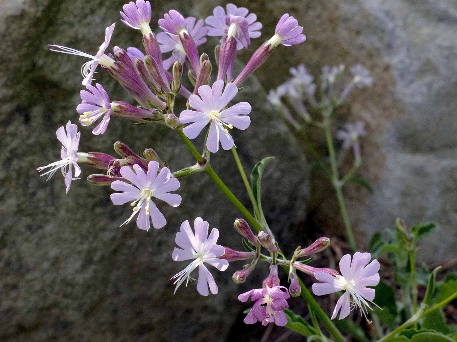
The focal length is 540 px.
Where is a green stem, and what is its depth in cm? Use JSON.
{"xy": [338, 186], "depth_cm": 23.2}
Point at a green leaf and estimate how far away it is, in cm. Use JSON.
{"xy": [257, 184], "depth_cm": 14.0}
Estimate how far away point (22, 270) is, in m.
0.178
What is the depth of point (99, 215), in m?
0.185
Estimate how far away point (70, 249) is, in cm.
18.2
